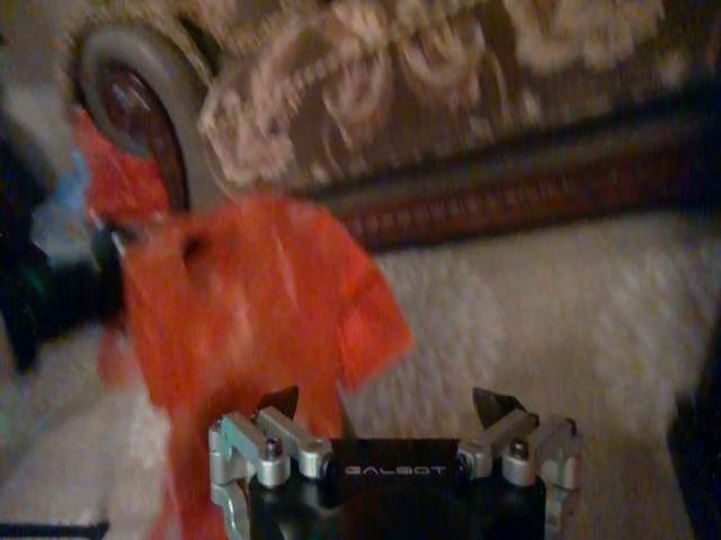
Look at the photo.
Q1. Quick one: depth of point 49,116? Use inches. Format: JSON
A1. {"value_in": 72.8}

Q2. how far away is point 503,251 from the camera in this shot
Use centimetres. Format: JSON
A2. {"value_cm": 86.2}

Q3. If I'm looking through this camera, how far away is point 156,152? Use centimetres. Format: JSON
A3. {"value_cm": 89.4}

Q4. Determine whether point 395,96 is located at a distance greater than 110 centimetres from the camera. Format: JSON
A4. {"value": false}

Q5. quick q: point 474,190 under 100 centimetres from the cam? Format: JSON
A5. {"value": true}

